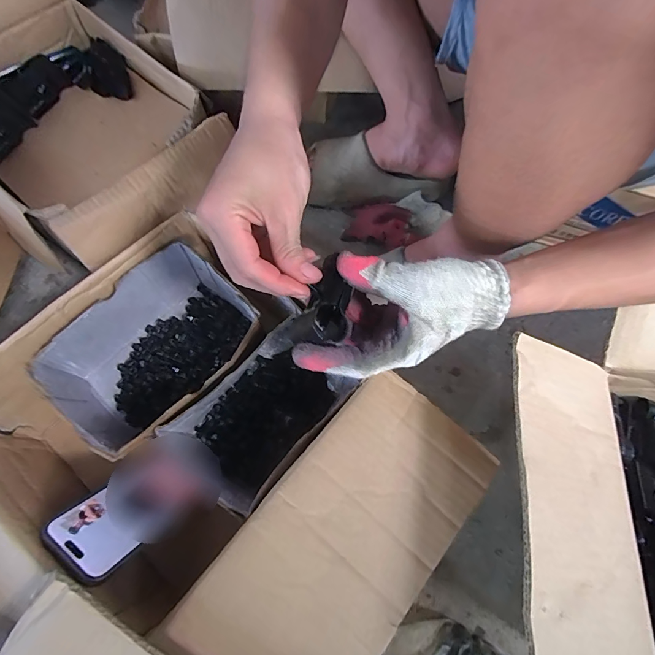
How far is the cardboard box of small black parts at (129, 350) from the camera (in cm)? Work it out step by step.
Endpoints: (64, 417), (224, 277)
Physical span ≈ 24.4 cm
Span in the image = √((224 - 64)² + (417 - 277)²) = 213 px
Focal length ≈ 370 px
Distance from the camera = focal length · physical span / span in the image = 370 · 24.4 / 213 = 42.4 cm
